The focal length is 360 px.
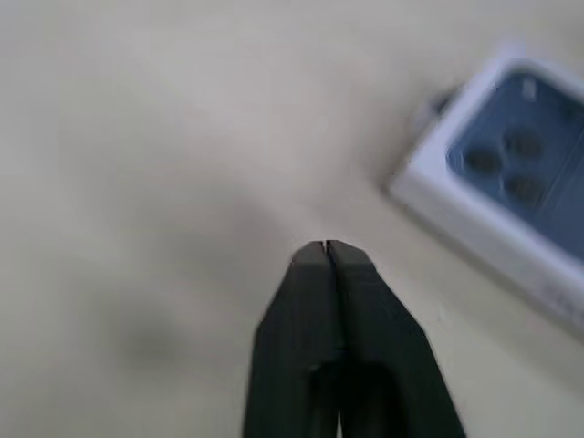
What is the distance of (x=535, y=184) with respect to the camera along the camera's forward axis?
15.0 cm

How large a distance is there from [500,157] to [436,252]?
4.9 centimetres

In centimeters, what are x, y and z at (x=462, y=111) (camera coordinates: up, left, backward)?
(4.9, -7.7, -16.1)

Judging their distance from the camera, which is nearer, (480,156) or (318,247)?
(318,247)

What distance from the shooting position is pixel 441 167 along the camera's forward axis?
0.495 ft

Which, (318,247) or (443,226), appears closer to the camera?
(318,247)

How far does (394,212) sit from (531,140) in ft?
0.221

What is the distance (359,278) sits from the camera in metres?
0.072

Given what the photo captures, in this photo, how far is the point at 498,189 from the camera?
0.148 metres

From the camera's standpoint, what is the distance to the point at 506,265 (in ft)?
0.493

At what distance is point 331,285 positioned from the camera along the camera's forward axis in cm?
7.2

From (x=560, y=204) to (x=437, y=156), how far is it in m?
0.055

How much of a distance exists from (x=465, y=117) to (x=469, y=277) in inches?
2.82

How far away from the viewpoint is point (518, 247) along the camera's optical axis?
0.464 feet

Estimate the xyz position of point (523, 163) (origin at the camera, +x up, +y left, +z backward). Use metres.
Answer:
(0.024, -0.100, -0.153)

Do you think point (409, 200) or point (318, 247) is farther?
point (409, 200)

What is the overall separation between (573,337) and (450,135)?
10.2 centimetres

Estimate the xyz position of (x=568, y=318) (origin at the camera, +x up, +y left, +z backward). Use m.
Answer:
(-0.042, -0.118, -0.150)

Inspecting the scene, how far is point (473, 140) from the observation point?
0.155 meters

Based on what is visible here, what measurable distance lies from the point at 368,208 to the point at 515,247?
0.201 ft

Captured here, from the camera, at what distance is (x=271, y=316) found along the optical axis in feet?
0.222
